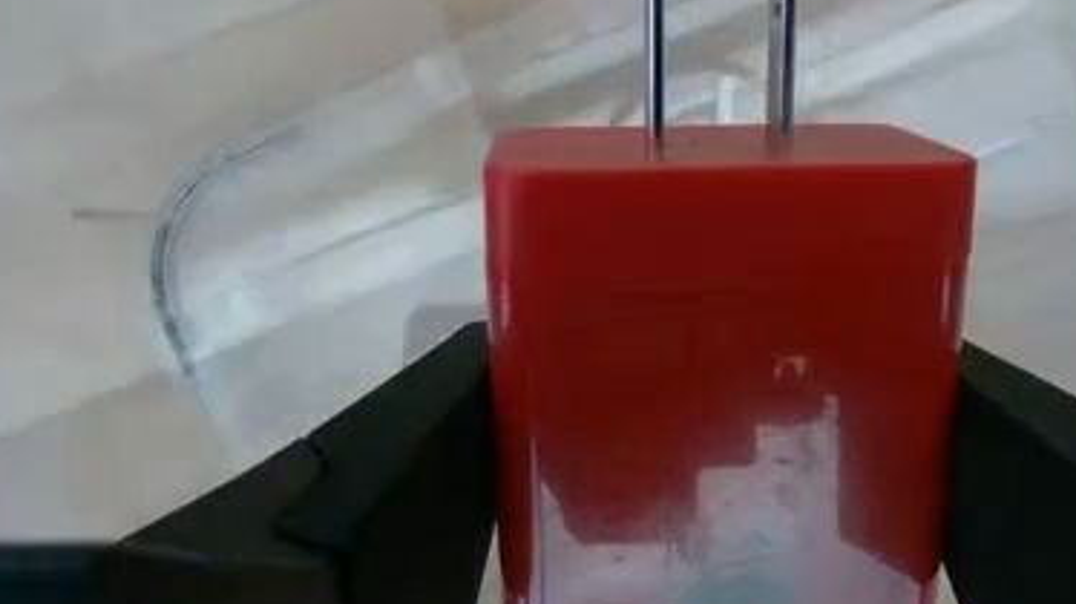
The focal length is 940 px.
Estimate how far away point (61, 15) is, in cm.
19.1
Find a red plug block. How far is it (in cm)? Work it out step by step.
Pixel: (729, 263)
Opposite edges: (494, 344), (959, 329)
Size in the image = √((959 − 494)² + (344 − 329)²) = 465 px
Physical size ≈ 4.3 cm
Distance = focal length × physical size / size in the image = 940 × 4.3 / 465 = 8.7 cm
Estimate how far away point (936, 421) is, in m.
0.088
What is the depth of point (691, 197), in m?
0.081
